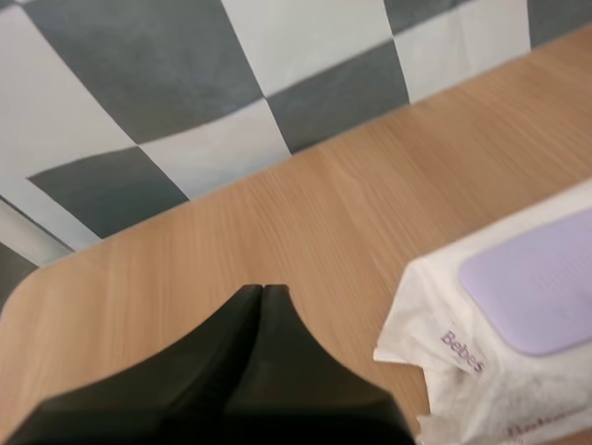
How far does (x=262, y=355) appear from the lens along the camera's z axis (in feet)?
0.252

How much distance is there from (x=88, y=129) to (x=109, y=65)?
0.076m

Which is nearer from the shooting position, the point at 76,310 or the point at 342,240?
the point at 342,240

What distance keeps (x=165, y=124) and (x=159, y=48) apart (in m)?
0.079

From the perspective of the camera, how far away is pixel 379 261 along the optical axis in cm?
36.3

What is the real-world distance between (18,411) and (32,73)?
34.0 centimetres

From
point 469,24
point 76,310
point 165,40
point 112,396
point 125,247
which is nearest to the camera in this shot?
point 112,396

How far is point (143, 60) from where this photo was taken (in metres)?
0.389

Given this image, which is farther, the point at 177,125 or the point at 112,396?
the point at 177,125

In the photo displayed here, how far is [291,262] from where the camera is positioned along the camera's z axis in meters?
0.400

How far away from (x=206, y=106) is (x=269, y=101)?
0.071 m

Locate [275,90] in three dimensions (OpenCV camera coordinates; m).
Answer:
(-0.023, -0.149, 0.428)

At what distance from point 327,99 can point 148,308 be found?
12.49 inches

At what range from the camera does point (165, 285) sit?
17.26 inches

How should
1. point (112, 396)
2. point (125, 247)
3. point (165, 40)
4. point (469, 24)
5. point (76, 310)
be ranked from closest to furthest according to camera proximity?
point (112, 396), point (165, 40), point (469, 24), point (76, 310), point (125, 247)

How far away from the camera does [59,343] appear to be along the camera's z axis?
0.438m

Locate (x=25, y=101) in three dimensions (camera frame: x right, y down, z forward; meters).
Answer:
(-0.280, -0.125, 0.398)

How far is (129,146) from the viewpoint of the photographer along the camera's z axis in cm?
43.6

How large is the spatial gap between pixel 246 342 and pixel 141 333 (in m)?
0.367

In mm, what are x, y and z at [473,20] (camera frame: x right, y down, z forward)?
(201, -229, 422)

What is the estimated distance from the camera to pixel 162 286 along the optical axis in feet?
1.441

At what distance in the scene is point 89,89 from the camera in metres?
0.396

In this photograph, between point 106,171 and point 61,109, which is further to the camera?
point 106,171
